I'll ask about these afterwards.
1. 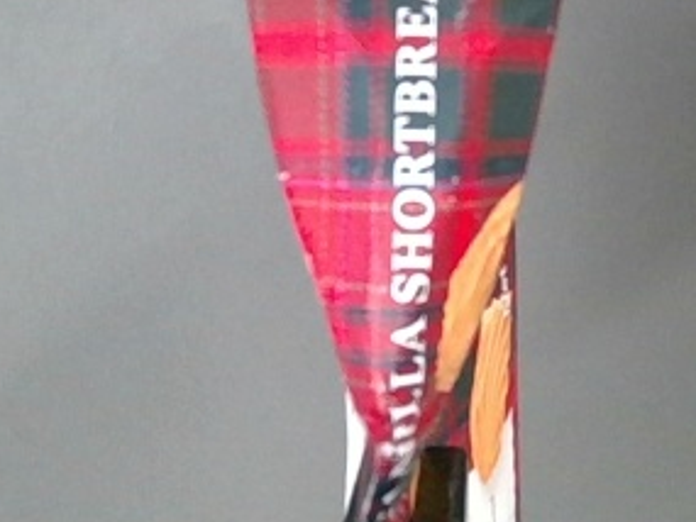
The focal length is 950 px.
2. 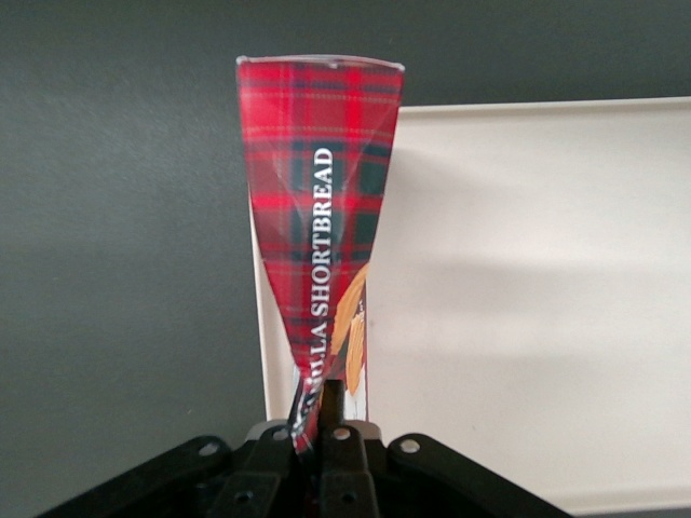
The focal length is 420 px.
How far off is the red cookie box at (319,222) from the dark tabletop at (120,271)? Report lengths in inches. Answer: 8.0
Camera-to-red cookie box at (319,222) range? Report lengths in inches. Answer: 4.0
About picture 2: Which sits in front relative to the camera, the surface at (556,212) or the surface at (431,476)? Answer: surface at (431,476)
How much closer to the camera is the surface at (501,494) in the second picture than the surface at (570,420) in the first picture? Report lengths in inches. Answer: 20.3
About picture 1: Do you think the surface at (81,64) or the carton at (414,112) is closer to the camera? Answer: carton at (414,112)
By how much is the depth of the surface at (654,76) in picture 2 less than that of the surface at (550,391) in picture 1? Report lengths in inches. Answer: 13.4
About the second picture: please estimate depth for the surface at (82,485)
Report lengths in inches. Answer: 10.7
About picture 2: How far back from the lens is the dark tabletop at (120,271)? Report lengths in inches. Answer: 10.0
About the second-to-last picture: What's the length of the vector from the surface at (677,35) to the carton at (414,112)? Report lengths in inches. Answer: 17.7
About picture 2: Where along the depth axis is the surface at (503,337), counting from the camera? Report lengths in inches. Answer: 10.7
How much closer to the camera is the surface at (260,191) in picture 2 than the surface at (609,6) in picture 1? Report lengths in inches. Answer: 15.7
